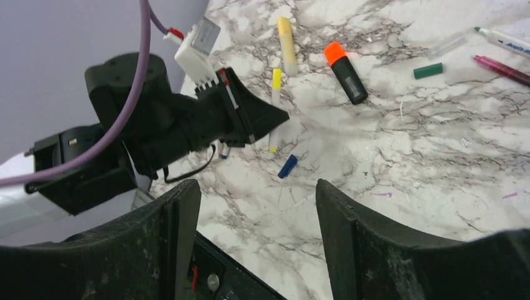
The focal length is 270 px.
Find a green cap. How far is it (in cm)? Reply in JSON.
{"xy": [431, 70], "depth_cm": 32.4}
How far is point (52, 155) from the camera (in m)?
0.263
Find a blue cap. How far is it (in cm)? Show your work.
Position in the image: (291, 162)
Edges: (280, 177), (295, 156)
Span in the image = sqrt((295 - 280)**2 + (177 - 156)**2) = 26 px
Actual span ~ 4.1 cm
Distance = focal length * actual span / span in the image = 270 * 4.1 / 26 = 42.6 cm
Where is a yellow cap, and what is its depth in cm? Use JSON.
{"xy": [275, 72], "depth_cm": 48.3}
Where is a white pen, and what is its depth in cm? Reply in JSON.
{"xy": [497, 37], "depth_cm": 28.8}
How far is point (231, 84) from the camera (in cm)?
32.9
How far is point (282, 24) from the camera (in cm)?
48.1
